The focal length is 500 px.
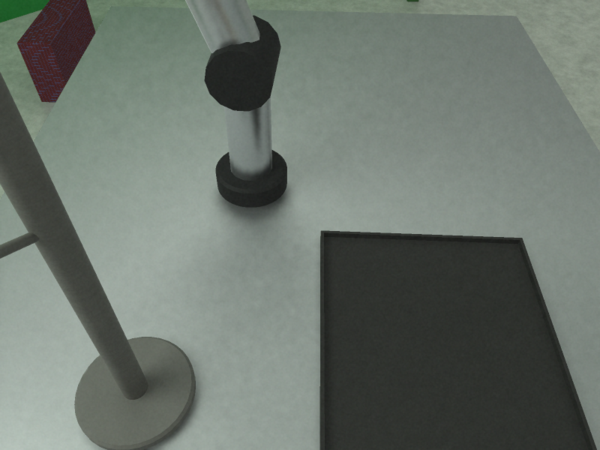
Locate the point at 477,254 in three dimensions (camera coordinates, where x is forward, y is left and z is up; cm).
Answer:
(64.8, -23.1, -3.9)

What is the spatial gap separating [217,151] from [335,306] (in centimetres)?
33.2

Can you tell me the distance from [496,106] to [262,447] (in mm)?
692

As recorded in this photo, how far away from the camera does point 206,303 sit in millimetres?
593

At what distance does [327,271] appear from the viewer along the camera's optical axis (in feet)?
2.048

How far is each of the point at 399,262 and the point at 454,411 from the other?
194 millimetres

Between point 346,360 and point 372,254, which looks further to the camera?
point 372,254

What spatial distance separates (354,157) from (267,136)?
0.183 meters

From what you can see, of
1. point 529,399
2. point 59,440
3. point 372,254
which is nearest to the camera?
point 59,440

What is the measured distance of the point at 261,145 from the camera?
0.646 metres

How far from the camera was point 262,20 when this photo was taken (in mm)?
585

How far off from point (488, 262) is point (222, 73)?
15.85 inches

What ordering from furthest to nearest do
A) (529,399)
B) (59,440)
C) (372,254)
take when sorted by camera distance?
(372,254) > (529,399) > (59,440)

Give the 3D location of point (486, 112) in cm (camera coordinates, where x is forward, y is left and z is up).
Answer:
(86.4, -32.3, 19.4)

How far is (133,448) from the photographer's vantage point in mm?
471

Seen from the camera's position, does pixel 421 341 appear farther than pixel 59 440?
Yes

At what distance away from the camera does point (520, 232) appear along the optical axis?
67.9cm

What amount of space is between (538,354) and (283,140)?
0.473 m

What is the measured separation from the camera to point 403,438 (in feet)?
1.609

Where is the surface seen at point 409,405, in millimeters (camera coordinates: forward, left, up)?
(513, -113, -186)

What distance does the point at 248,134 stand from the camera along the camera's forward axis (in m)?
0.627

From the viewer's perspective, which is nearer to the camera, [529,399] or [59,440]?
[59,440]

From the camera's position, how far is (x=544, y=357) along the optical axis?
55.2 cm
